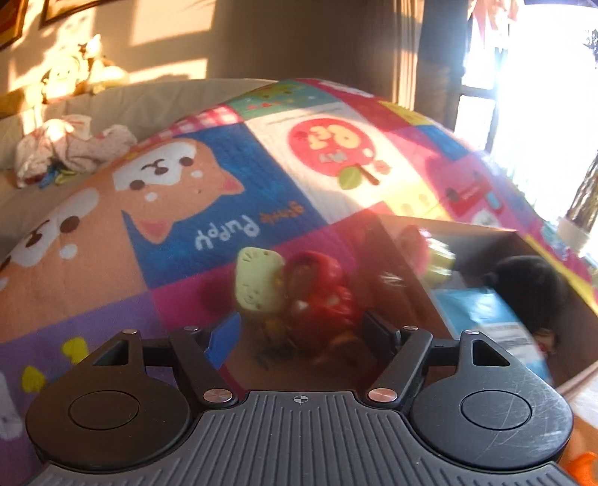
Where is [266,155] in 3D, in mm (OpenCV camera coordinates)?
(-41, -112, 334)

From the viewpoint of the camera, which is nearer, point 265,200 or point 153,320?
point 153,320

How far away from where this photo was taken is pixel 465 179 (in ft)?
1.372

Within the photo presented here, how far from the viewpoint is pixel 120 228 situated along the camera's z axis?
0.671ft

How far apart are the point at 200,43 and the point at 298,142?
1.047 metres

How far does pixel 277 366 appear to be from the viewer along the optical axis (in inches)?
6.82

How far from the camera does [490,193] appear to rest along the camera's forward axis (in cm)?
42.7

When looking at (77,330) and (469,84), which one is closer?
(77,330)

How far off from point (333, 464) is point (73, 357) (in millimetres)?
183

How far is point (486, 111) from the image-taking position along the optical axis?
2161 millimetres

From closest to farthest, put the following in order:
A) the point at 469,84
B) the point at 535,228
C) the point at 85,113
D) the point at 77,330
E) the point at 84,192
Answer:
the point at 77,330 < the point at 84,192 < the point at 535,228 < the point at 85,113 < the point at 469,84

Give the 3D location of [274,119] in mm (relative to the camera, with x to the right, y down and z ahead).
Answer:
(-37, -184, 377)

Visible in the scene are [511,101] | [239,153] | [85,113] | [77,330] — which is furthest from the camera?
[511,101]

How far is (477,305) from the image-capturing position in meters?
0.174

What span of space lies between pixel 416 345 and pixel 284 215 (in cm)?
21.9

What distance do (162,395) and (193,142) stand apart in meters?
0.314

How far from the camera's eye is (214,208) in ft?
0.844

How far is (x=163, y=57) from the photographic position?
93.3 cm

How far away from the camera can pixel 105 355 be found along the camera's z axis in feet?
0.230

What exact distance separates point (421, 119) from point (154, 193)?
1.660ft

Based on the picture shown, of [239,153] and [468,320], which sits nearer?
[468,320]

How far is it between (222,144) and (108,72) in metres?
1.010

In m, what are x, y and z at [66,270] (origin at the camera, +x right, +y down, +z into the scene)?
(-0.183, 0.019, 0.162)
